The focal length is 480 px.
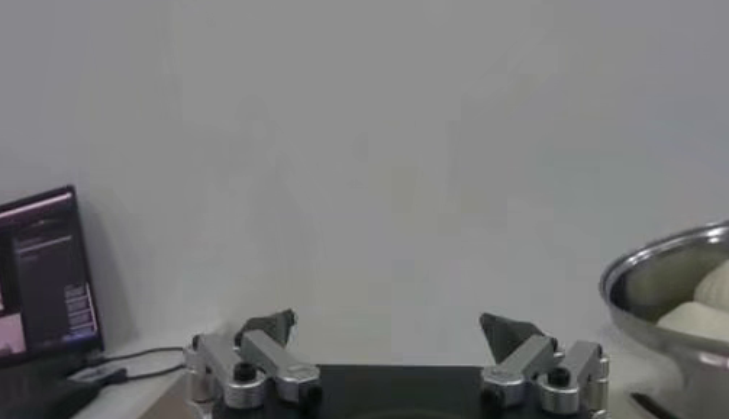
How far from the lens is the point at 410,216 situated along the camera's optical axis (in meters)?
0.687

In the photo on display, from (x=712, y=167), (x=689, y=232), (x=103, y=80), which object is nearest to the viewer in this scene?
(x=689, y=232)

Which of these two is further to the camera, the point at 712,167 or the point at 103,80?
the point at 103,80

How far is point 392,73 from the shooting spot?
0.676 meters

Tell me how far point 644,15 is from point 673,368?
0.504m

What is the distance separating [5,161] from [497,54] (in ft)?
2.605

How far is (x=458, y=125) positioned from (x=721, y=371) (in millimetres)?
449

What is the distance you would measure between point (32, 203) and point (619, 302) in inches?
32.60

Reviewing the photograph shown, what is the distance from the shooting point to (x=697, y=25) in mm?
608

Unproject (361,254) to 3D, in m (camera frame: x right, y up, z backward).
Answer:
(-0.004, -0.065, -0.701)

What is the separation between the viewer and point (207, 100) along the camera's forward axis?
719 millimetres

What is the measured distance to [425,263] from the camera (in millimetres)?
689

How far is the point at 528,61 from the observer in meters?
0.647

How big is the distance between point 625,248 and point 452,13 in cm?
40.2

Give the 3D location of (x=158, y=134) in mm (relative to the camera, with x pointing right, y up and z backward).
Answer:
(-317, 116, -734)

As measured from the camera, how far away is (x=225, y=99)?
71.4 cm

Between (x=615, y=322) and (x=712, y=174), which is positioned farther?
(x=712, y=174)

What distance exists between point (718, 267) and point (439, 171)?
1.124ft

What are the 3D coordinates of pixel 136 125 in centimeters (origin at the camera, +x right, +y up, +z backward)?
(-35.2, 13.0, -73.8)

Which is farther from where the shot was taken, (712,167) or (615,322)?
(712,167)

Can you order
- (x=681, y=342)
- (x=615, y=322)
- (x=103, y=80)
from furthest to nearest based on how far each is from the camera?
(x=103, y=80) > (x=615, y=322) > (x=681, y=342)

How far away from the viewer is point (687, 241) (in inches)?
18.82

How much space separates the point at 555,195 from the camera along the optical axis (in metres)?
0.655
